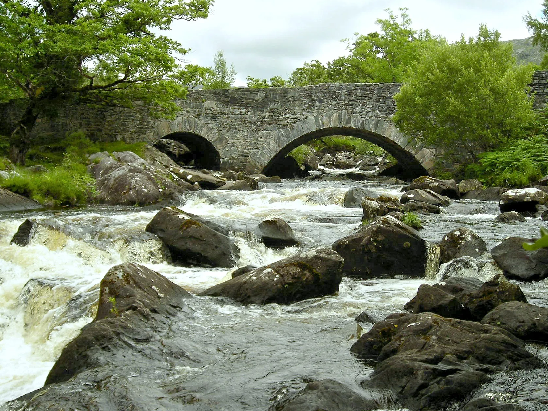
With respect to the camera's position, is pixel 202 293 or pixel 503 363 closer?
pixel 503 363

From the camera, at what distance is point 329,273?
23.9ft

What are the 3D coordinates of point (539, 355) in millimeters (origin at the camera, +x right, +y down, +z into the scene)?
(2347, 1327, 4897)

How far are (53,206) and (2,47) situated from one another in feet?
20.3

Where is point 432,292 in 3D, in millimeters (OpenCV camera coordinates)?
(1724, 940, 6020)

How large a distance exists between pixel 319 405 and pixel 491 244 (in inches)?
270

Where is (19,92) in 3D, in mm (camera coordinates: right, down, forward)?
(-10036, -4464, 21987)

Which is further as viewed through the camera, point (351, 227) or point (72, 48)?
point (72, 48)

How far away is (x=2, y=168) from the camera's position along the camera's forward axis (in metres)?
15.9

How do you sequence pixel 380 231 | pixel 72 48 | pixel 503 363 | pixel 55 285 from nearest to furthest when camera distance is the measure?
pixel 503 363
pixel 55 285
pixel 380 231
pixel 72 48

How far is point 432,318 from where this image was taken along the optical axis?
520 cm

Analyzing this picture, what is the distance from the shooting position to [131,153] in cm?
1837

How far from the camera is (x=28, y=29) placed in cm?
1793

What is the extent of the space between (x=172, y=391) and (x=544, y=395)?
2816mm

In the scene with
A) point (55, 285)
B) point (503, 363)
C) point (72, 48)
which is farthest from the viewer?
point (72, 48)

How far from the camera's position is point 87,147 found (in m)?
21.1

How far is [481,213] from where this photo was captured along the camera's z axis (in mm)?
14333

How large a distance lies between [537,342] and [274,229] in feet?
18.6

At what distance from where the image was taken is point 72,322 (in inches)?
247

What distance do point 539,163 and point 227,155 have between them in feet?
40.2

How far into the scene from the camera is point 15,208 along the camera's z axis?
13541 mm

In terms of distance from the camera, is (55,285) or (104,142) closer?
(55,285)

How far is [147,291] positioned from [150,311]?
328 millimetres
